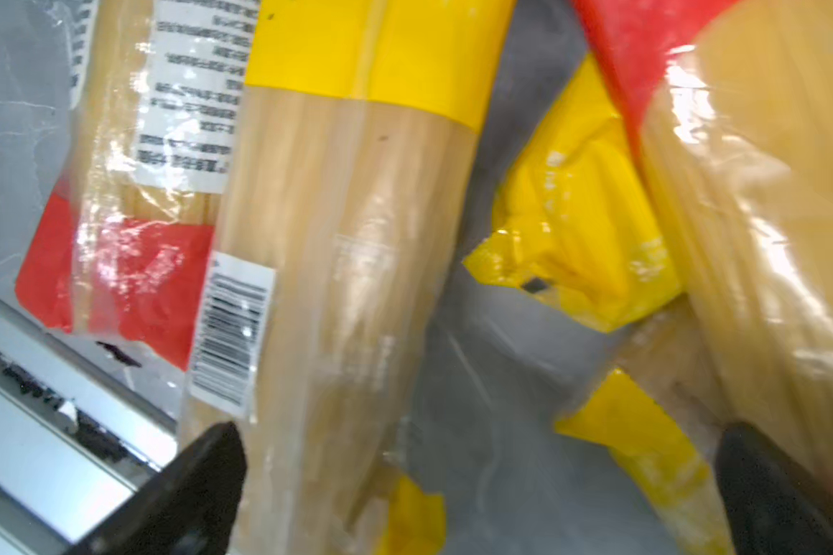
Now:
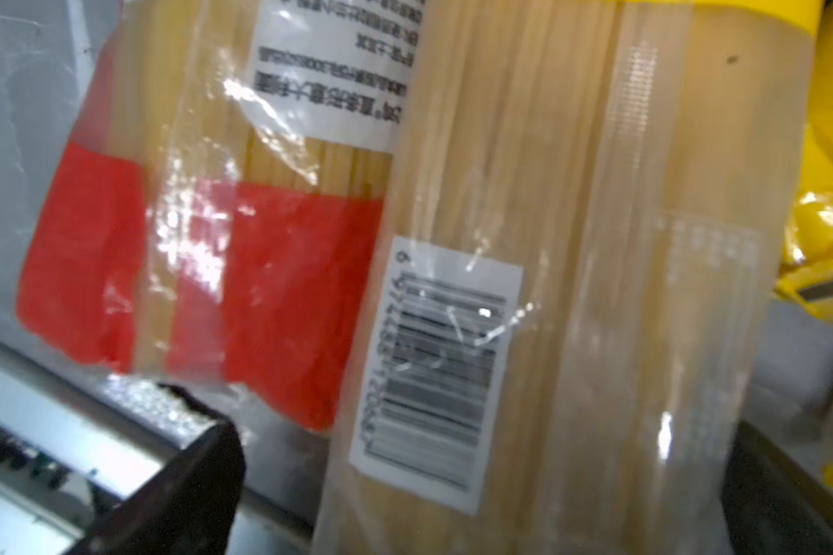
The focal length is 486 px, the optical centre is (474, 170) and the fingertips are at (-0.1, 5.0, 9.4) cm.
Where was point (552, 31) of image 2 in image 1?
[301, 119]
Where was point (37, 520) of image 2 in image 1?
[43, 427]
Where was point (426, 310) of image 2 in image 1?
[225, 296]
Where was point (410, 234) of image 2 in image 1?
[220, 249]
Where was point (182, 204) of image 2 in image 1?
[93, 233]
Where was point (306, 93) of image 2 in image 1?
[168, 161]
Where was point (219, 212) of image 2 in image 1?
[113, 237]
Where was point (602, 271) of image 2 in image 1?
[309, 272]
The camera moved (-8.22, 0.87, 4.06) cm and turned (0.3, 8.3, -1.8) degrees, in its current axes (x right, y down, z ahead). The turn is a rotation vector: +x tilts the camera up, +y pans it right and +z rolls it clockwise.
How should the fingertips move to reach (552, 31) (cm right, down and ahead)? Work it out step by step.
In image 1: (301, 119)
Lens distortion: small
Corrected for the turn = (301, 119) rotated by (-0.3, -8.3, 1.8) degrees = (219, 111)
Disparity in x = 219 - 552 = -333 px
Pixels from centre = 219 - 474 = -255 px
Depth = (focal length * move right - pixels from centre * move ahead) / disparity = (486 * (-8.22) - (-255) * 4.06) / (-333) = (-3994.92 - (-1035.3)) / (-333) = -2959.62 / (-333) = 8.9 cm
Right of the camera = (x - centre x) * depth / focal length = (552 - 474) * 8.9 / 486 = 1.4 cm
Down from the camera = (y - centre y) * depth / focal length = (31 - 170) * 8.9 / 486 = -2.5 cm
Offset = (right, down, depth) - fingertips = (1.4, -2.5, 8.9) - (-0.1, 5.0, 9.4) = (1.5, -7.5, -0.5) cm
Is that point where the fingertips would close? no
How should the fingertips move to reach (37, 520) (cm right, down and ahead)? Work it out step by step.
In image 1: (43, 427)
Lens distortion: small
Corrected for the turn = (43, 427) rotated by (-0.3, -8.3, 1.8) degrees = (-114, 455)
Disparity in x = -114 - 37 = -151 px
Pixels from centre = -114 - 474 = -588 px
Depth = (focal length * move right - pixels from centre * move ahead) / disparity = (486 * (-8.22) - (-588) * 4.06) / (-151) = (-3994.92 - (-2387.28)) / (-151) = -1607.64 / (-151) = 10.6 cm
Right of the camera: about -9.6 cm
Down from the camera: about 7.2 cm
Offset = (right, down, depth) - fingertips = (-9.6, 7.2, 10.6) - (-0.1, 5.0, 9.4) = (-9.5, 2.2, 1.2) cm
Is that point where the fingertips would close? no
